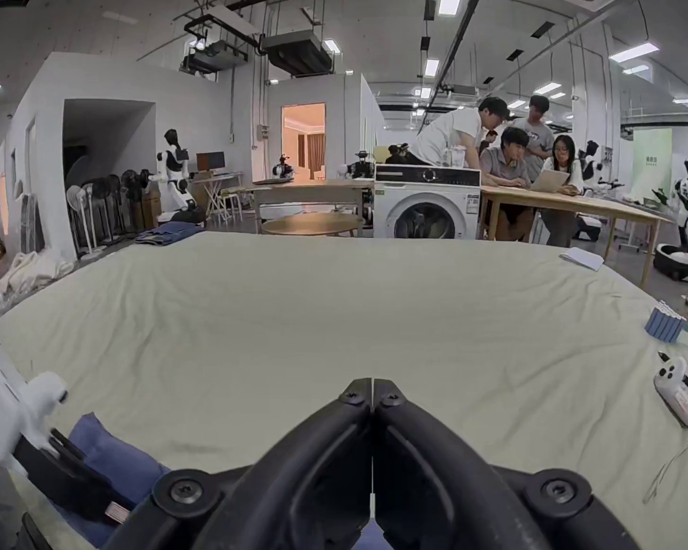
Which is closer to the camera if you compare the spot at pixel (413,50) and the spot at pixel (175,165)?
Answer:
The spot at pixel (175,165), by the look of it.
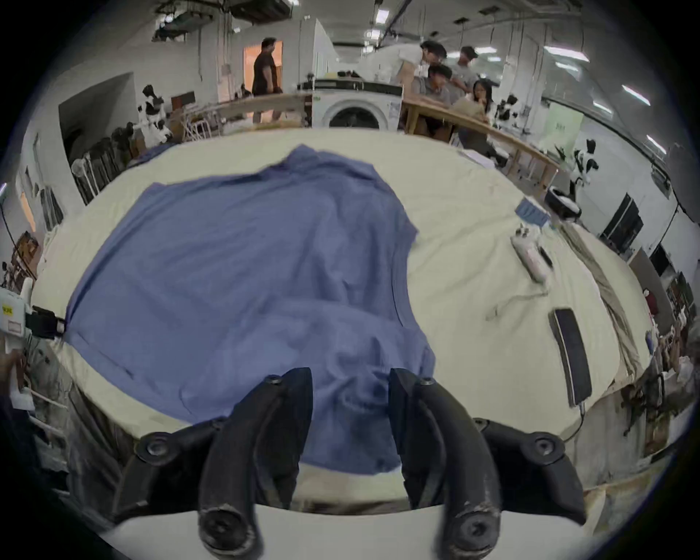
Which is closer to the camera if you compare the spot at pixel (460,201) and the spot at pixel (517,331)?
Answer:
The spot at pixel (517,331), by the look of it.
